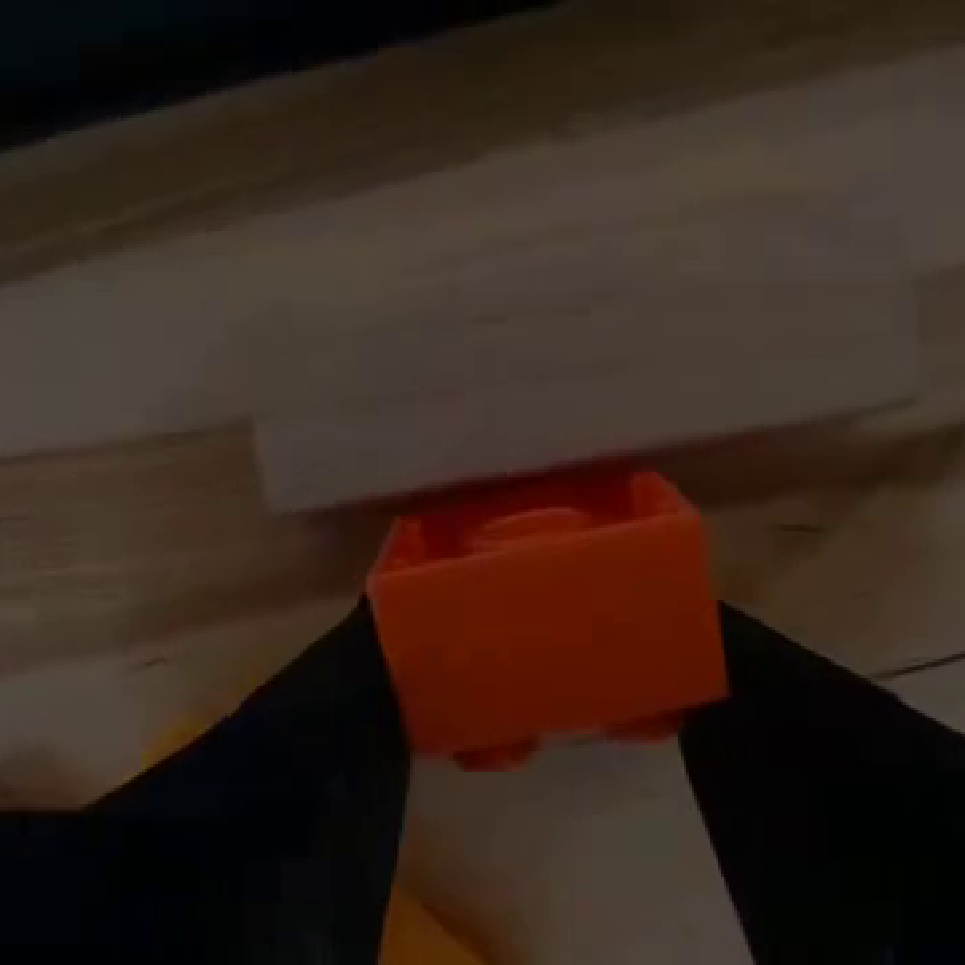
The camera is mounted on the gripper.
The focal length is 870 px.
Q: Estimate depth: the small orange studded plastic brick.
A: 83 millimetres
Q: Quick check: width of the small orange studded plastic brick?
A: 32 millimetres
